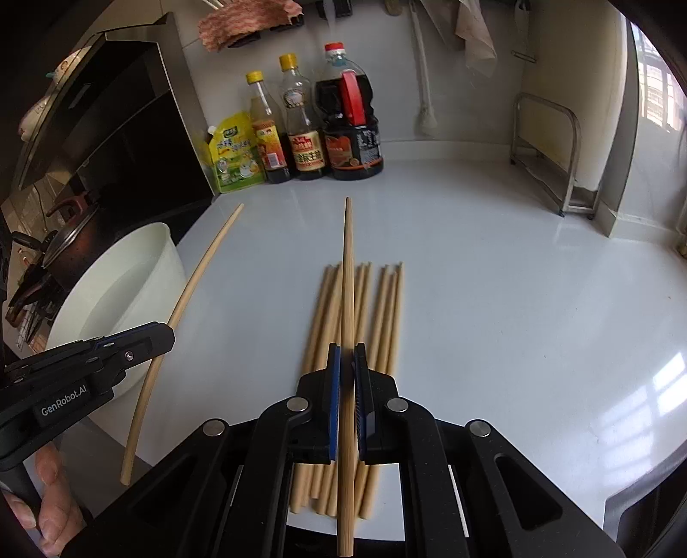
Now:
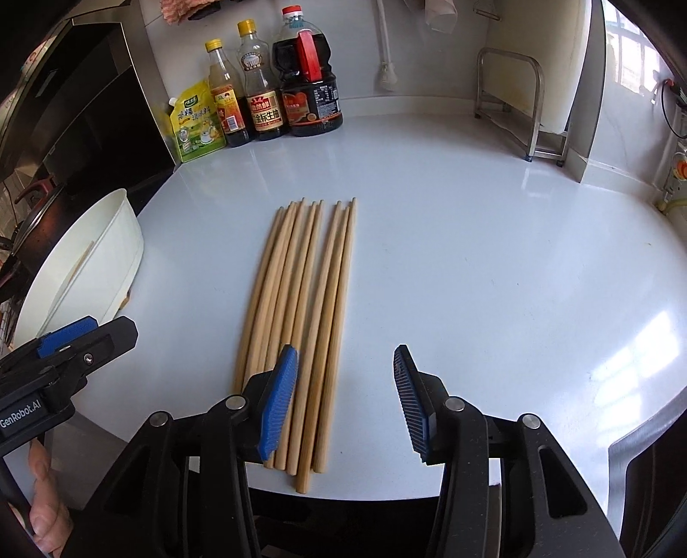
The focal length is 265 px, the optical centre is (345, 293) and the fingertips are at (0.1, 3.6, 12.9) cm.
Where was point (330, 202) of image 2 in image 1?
[378, 265]
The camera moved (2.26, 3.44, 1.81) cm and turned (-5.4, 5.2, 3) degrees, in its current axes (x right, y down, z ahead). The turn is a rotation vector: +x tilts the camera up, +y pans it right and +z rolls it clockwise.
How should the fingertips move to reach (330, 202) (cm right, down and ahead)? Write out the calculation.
In image 1: (378, 265)
Lens distortion: too large to triangulate
Depth ≈ 26.6 cm
Right of the camera ≈ -1.5 cm
Down from the camera ≈ -9.5 cm
From the fingertips = (right, down, depth) - fingertips = (-1.5, -9.5, 26.6) - (0.1, 3.6, 12.9) = (-1.6, -13.1, 13.7) cm
If I closed now, would that point be between the fingertips? no
